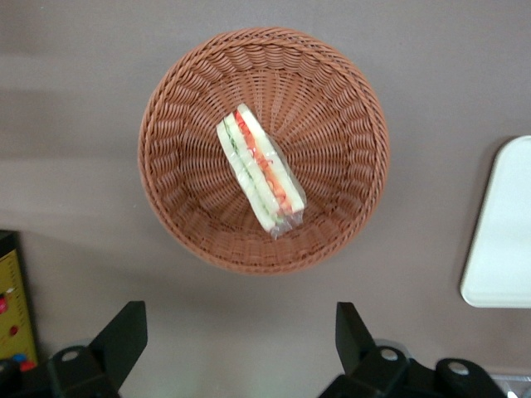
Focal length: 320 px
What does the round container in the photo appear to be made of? It appears to be made of woven wicker.
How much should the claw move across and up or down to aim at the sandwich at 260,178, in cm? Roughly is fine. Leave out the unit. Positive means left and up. (-1, 5)
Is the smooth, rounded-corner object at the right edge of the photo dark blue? No, the object at the right edge is white.
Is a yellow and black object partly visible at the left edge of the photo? Yes, it is.
